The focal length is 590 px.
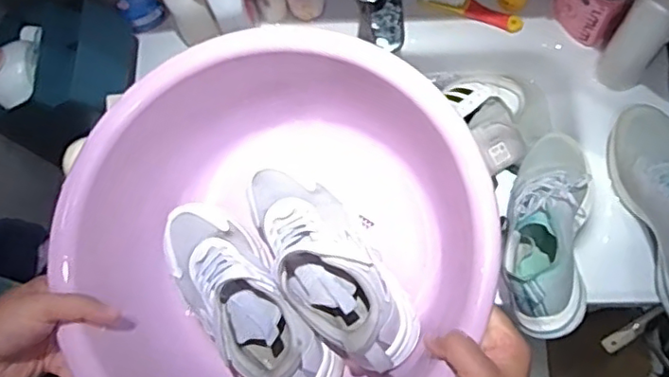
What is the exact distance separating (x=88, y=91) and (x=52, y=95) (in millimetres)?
41

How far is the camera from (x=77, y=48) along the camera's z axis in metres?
0.77

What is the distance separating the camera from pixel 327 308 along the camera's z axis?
0.55 meters

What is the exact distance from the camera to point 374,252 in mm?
621

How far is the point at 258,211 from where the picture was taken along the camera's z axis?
0.60m

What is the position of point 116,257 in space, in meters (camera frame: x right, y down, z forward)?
(-0.210, 0.068, 0.592)

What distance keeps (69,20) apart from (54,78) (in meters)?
0.08

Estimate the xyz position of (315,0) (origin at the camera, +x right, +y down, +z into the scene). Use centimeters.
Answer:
(-2.4, -26.5, 85.0)

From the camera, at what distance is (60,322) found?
1.725 ft

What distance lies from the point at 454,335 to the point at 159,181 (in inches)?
13.34

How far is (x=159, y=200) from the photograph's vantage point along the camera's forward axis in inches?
24.27

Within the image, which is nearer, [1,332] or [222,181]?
[1,332]

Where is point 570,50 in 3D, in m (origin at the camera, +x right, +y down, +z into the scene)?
(0.340, -0.198, 0.827)

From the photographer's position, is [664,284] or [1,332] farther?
[664,284]

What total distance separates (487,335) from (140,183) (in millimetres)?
362

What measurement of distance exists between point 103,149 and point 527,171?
0.52 meters

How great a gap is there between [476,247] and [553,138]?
387 millimetres

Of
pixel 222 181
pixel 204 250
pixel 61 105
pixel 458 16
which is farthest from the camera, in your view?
pixel 458 16

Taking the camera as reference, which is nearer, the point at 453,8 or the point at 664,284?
the point at 664,284

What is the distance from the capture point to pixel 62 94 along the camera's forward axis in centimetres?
76.5

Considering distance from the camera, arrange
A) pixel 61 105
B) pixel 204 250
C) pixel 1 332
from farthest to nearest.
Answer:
1. pixel 61 105
2. pixel 204 250
3. pixel 1 332

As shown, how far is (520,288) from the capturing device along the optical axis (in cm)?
62.3

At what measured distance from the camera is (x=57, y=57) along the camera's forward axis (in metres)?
0.77
